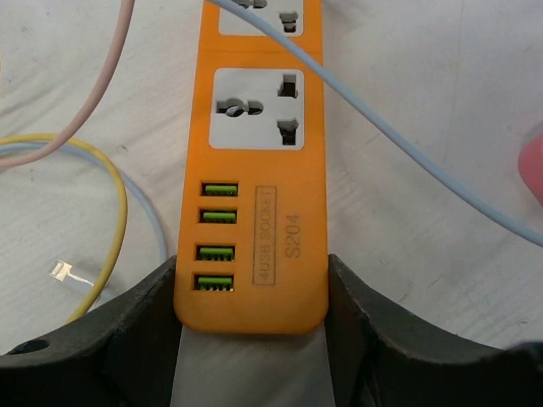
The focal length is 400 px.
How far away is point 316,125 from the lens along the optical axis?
14.3cm

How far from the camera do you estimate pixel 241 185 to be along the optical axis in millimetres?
135

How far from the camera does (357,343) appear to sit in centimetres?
9.2

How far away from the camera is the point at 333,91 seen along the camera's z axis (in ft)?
0.604

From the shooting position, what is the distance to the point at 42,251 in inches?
6.23

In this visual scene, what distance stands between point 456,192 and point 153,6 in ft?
0.562

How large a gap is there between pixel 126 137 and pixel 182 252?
0.241ft

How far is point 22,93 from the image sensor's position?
0.596 ft

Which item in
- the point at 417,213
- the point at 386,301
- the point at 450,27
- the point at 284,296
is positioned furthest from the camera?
the point at 450,27

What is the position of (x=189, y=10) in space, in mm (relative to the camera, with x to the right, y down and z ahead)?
(-41, -97, 198)

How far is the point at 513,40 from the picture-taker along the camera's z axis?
0.639 ft

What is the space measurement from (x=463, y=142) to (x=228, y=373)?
0.139 m

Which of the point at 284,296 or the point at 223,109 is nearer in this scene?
the point at 284,296

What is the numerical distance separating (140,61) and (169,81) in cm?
1.9

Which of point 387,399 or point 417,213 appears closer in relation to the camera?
point 387,399

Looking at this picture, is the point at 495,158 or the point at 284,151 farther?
the point at 495,158

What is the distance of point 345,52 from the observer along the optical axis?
19.1 cm

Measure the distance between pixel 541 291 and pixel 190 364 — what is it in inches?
5.51

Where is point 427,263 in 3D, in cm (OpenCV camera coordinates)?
(6.3, 2.4, 15.9)

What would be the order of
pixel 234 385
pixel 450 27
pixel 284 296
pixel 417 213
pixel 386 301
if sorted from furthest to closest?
pixel 450 27
pixel 417 213
pixel 234 385
pixel 284 296
pixel 386 301

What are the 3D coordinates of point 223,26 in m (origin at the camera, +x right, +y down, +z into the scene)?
(-0.019, -0.070, 0.157)

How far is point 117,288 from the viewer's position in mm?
154

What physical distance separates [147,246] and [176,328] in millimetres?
44
